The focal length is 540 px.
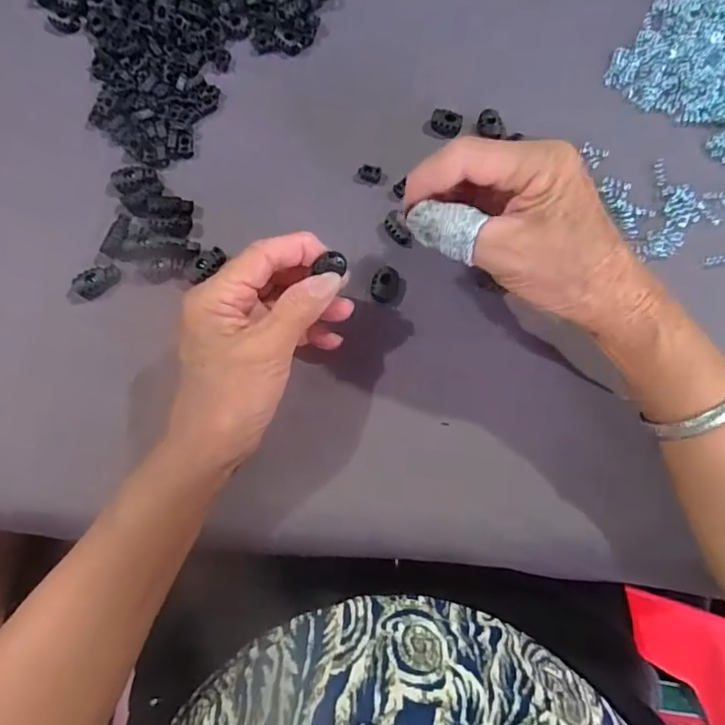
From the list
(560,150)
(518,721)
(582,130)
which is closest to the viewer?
(560,150)

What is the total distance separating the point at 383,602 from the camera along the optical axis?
330 mm

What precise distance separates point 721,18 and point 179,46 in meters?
0.405

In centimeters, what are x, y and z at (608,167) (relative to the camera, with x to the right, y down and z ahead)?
(17.1, -13.6, 37.4)

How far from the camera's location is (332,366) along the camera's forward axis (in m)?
0.333

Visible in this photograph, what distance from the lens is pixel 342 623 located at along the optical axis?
0.320 metres

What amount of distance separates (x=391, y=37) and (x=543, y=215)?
10.19 inches

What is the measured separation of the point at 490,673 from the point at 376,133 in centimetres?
37.2

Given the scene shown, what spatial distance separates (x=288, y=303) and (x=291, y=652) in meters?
0.201

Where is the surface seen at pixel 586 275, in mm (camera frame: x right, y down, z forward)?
(104, -40, 248)

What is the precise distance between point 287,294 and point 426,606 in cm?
21.0

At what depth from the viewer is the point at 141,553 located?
0.257 meters

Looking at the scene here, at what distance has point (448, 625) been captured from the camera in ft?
1.025

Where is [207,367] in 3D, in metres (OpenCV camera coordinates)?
(-0.075, 0.002, 0.260)

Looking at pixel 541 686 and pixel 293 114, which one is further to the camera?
pixel 293 114

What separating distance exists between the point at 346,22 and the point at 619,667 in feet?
1.741

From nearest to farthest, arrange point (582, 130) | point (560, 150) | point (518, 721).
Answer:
point (560, 150) < point (518, 721) < point (582, 130)

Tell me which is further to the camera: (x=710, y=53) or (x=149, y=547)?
(x=710, y=53)

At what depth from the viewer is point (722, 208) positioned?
0.363 metres

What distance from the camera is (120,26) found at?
402 millimetres

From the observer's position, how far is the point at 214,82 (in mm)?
392

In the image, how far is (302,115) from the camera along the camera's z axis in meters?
0.409
